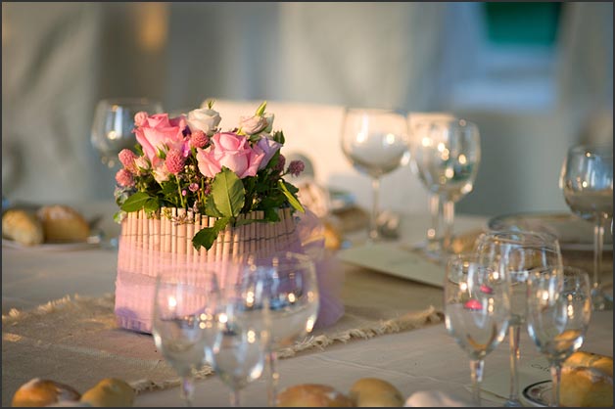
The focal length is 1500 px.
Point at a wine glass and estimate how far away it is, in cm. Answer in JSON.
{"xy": [591, 200], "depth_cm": 178.4}
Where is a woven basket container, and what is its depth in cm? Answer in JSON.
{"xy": [179, 250], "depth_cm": 160.6}
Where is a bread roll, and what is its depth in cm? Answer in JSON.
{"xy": [312, 396], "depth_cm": 132.1}
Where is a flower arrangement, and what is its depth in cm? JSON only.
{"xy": [207, 169], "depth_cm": 155.6}
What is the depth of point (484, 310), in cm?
134.4
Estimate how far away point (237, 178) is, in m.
1.551
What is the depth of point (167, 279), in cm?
132.1
